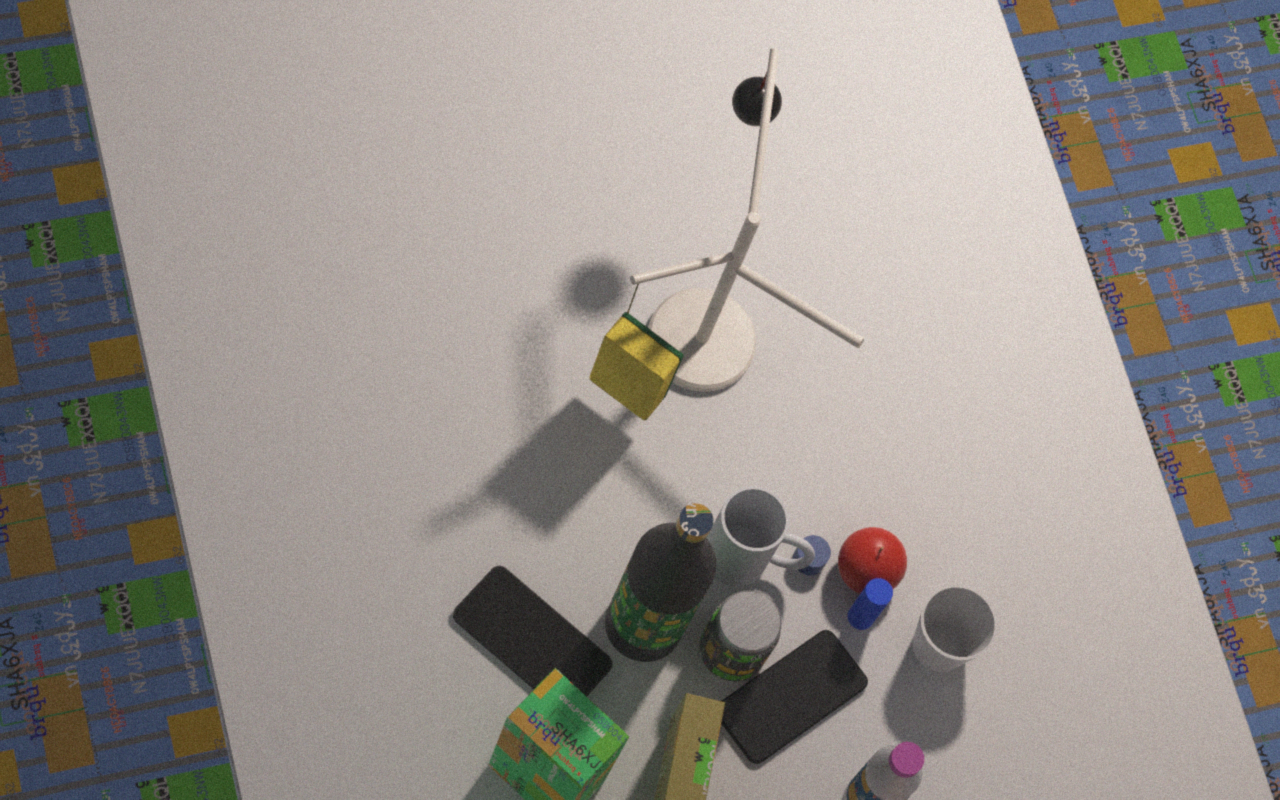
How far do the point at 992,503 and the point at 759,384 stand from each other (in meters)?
0.261

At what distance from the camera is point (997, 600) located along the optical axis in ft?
8.925

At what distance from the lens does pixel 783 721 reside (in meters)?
2.632

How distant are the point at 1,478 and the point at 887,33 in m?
1.304

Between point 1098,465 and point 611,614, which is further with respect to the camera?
point 1098,465

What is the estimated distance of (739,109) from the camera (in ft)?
8.577

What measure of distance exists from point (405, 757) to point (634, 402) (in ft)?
1.324

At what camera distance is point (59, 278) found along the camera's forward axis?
3616 millimetres

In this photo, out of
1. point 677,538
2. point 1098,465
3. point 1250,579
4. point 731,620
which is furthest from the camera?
point 1250,579

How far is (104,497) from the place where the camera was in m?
3.513

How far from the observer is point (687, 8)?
2.920 m

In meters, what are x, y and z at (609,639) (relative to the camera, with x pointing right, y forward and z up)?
(-0.029, 2.643, -0.229)

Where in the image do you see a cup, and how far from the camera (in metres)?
(954, 628), 2.698 metres

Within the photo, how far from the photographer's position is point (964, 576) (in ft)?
8.939

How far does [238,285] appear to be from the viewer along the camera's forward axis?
272.5 cm

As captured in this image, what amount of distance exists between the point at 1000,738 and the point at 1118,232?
1.376 metres

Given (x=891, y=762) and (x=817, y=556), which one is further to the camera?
(x=817, y=556)

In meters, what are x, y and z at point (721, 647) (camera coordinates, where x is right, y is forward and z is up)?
(0.076, 2.580, -0.231)
